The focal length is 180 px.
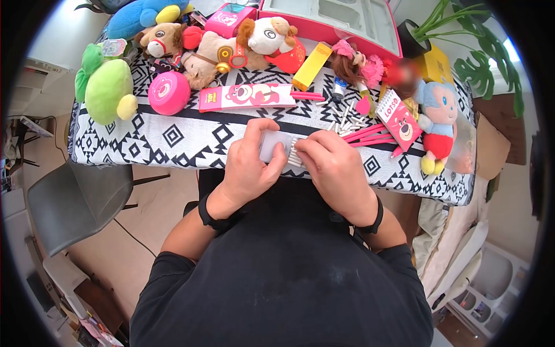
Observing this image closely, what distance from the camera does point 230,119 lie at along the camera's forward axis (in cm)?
30.8

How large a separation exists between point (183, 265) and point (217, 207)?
0.138 metres

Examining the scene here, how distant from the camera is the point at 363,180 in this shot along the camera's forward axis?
0.801 ft

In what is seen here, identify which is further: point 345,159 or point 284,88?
point 284,88

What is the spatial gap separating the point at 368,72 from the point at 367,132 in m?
0.131

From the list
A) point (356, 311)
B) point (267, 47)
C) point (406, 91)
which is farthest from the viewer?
point (406, 91)

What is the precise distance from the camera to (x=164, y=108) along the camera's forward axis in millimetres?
249

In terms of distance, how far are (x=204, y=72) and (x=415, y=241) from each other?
124.0cm

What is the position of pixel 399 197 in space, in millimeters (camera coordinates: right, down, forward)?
(905, 164, 1034)

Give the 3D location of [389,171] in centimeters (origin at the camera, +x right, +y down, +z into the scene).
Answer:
(26.4, -0.7, 34.5)

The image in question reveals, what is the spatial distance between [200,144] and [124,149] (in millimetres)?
194

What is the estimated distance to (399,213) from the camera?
1.004 m

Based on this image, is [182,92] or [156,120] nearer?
[182,92]

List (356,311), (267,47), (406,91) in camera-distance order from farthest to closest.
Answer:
(406,91) → (267,47) → (356,311)

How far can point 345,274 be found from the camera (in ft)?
0.674

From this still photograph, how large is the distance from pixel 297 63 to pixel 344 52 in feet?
0.314

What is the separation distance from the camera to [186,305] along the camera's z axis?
0.518 feet

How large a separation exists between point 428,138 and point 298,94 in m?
0.340

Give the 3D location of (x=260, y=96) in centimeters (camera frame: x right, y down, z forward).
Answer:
(-2.3, -13.7, 29.2)

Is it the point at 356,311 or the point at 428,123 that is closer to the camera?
the point at 356,311

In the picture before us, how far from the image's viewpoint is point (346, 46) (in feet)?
0.802

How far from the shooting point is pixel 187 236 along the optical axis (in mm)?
308

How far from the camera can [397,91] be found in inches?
11.23
